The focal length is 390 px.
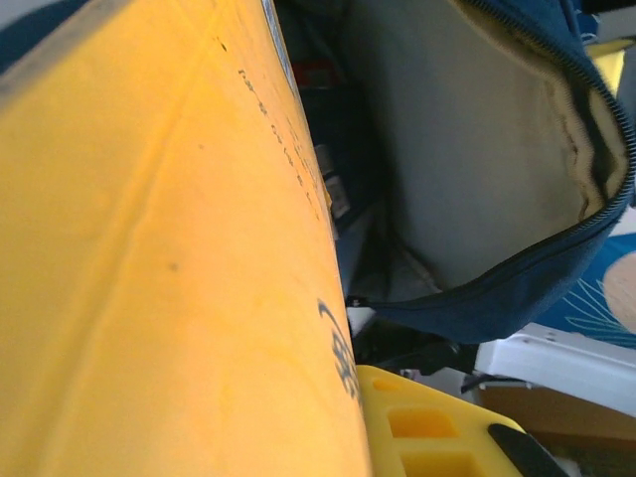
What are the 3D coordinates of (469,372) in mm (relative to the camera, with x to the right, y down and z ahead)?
(170, 154, 439)

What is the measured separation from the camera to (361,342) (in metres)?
0.501

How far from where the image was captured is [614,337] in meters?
0.590

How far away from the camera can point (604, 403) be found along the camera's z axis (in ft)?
1.259

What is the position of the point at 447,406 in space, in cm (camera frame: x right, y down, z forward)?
(2.3, 3.0, 6.8)

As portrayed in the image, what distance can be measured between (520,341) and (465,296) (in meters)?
0.242

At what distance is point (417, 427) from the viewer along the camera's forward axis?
0.227 feet

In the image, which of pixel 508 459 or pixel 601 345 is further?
pixel 601 345

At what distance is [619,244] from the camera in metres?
0.575

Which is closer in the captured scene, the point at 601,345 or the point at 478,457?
the point at 478,457

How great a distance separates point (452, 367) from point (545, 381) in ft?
0.305

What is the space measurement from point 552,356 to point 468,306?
245 mm

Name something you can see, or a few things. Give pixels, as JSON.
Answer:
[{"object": "yellow book", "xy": [149, 258]}, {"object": "backpack", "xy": [517, 288]}]

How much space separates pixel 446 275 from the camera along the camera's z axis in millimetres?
329

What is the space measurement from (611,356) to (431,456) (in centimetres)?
43.6

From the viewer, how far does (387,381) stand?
80mm

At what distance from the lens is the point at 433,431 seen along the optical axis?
2.53 inches
